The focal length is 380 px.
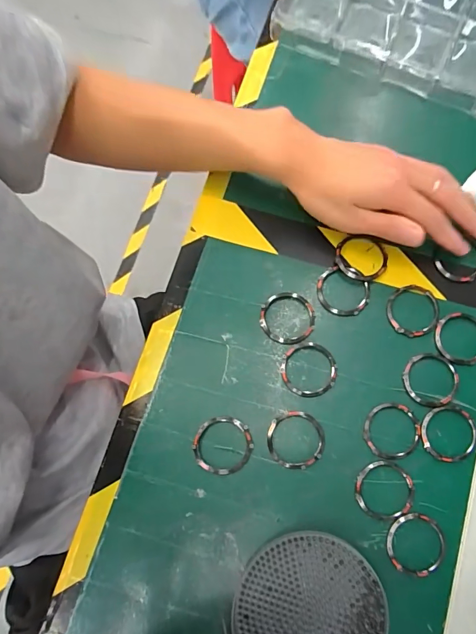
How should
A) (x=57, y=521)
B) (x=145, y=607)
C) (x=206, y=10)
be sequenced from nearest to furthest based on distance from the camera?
(x=145, y=607)
(x=57, y=521)
(x=206, y=10)

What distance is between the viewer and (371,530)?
0.269 metres

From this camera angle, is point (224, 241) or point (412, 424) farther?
point (224, 241)

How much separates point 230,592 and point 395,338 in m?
0.251

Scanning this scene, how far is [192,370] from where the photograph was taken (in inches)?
13.37

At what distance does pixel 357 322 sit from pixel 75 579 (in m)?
0.310

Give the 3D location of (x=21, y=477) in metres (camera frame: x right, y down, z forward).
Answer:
(-0.183, 0.146, 0.340)

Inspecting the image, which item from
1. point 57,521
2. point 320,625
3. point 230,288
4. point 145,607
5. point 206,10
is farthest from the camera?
point 206,10

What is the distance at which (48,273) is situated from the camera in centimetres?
34.1

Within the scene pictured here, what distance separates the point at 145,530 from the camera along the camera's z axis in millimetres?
292

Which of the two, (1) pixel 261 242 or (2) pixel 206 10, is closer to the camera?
(1) pixel 261 242

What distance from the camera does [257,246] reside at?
375 mm

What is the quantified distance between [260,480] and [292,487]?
0.088ft

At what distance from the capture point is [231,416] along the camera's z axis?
0.318 metres

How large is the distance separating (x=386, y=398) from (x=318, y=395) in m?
0.059

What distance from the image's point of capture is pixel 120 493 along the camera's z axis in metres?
0.305

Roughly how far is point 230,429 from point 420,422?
0.161 meters

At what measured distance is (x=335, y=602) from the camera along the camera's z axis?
248mm

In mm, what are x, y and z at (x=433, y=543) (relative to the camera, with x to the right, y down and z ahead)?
(157, 183, 257)

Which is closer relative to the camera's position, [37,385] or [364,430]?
[364,430]

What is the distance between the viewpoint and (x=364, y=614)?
24.0cm

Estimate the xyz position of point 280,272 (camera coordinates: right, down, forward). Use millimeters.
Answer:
(43, -33, 362)

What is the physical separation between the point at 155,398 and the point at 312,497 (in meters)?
0.156
